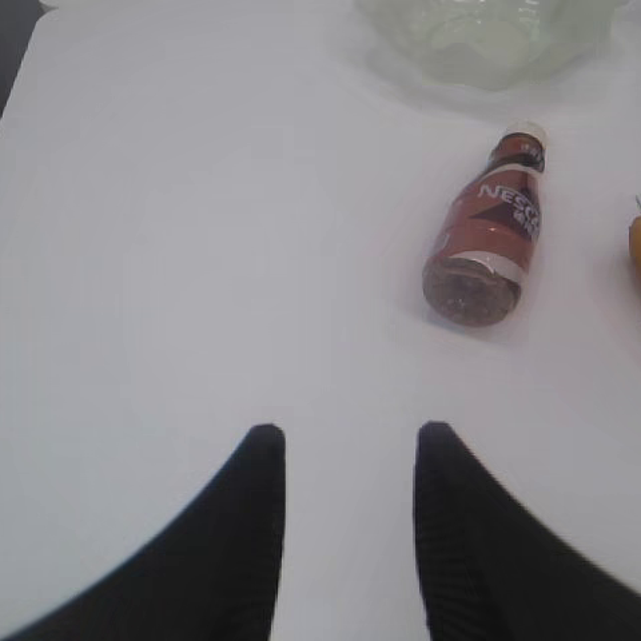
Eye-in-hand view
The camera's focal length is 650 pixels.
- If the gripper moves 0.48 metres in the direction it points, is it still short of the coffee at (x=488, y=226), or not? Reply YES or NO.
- NO
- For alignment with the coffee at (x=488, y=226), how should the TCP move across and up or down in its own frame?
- Right 0.083 metres; down 0.025 metres
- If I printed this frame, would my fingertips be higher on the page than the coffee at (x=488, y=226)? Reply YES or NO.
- NO
